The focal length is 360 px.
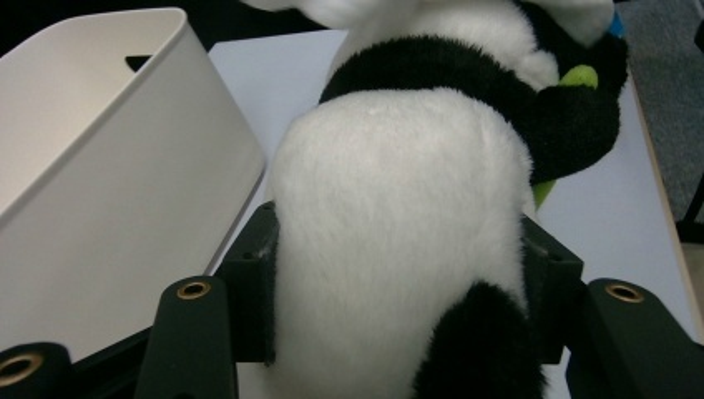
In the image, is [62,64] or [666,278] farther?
[62,64]

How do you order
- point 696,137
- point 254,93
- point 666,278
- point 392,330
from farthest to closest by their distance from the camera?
point 696,137, point 254,93, point 666,278, point 392,330

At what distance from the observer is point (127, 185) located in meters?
0.217

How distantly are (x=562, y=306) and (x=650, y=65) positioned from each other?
1.465 m

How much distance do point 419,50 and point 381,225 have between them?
0.256ft

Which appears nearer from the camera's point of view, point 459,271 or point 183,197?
point 459,271

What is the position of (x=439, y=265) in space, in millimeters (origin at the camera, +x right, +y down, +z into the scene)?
(18, 14, 74)

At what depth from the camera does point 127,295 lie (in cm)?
23.2

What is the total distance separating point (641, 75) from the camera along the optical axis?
1.123m

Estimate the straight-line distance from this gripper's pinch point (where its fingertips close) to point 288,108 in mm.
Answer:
318

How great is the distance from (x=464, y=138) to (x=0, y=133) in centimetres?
42.8

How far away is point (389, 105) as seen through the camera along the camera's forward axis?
10.6cm

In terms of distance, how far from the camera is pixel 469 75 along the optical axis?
0.405 feet

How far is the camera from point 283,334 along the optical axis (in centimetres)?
8.1

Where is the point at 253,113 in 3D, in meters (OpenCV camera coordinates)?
(-0.113, -0.098, 0.412)

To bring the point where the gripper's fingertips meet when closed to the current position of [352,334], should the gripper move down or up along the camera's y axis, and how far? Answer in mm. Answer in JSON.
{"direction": "down", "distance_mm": 21}

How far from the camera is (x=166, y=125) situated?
23.6 centimetres

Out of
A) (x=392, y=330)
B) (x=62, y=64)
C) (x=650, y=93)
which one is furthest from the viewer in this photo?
(x=650, y=93)

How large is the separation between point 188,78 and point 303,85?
18.7 cm

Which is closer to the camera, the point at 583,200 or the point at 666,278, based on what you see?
the point at 666,278

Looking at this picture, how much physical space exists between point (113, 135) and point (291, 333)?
18.6 cm

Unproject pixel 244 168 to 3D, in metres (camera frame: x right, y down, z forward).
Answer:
(-0.095, -0.027, 0.319)

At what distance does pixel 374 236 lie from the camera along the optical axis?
76 millimetres

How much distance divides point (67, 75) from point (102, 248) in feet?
0.809

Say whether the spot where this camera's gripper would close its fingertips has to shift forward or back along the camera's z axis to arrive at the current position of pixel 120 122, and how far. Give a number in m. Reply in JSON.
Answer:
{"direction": "forward", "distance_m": 0.093}

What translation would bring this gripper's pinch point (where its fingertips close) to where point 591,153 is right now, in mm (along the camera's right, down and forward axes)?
(77, -24, 16)

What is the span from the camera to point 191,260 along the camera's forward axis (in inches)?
10.96
